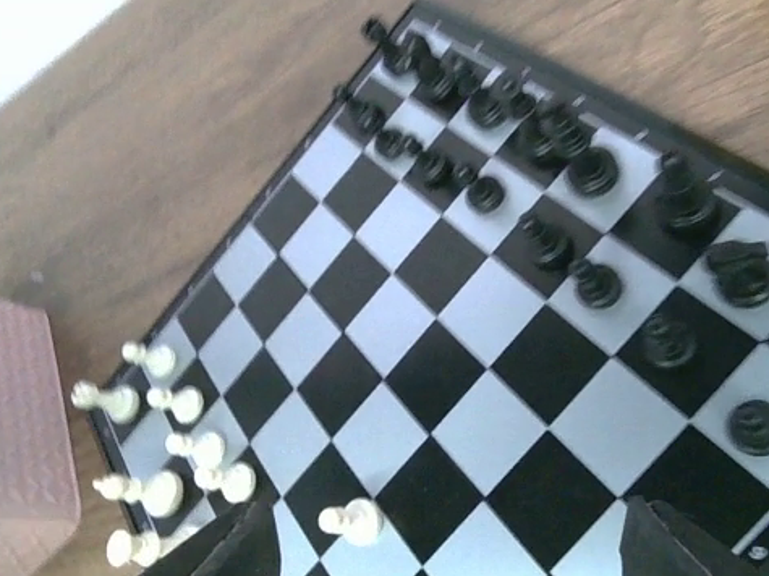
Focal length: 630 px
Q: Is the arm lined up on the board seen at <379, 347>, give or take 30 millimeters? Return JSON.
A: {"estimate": false}
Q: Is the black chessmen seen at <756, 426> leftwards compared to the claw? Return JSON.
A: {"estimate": false}
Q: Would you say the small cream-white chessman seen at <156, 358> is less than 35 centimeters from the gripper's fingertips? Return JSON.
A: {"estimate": true}
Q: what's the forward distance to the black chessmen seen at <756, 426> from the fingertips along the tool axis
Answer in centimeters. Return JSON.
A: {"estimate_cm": 7.0}
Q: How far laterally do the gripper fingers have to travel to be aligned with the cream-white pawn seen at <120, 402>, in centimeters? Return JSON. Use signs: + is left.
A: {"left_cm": 16.3}
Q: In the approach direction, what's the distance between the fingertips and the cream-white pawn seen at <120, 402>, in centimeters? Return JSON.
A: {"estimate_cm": 19.2}
